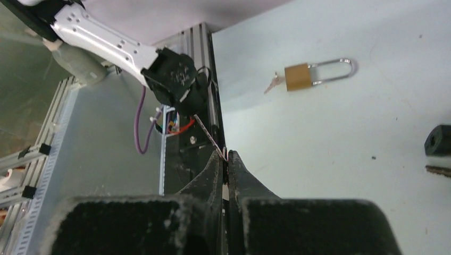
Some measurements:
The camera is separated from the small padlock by 439 mm.
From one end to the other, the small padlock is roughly 128 mm.
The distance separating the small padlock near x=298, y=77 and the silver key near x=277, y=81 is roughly 45 mm.
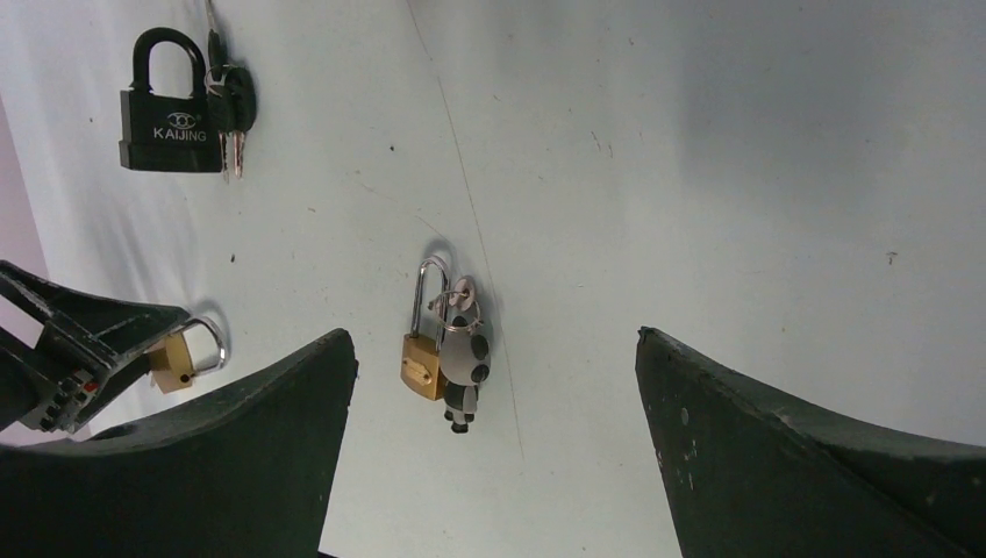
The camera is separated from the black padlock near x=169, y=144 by 320 mm.
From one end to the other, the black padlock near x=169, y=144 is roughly 88 mm.
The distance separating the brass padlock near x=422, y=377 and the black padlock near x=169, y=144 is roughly 230 mm.
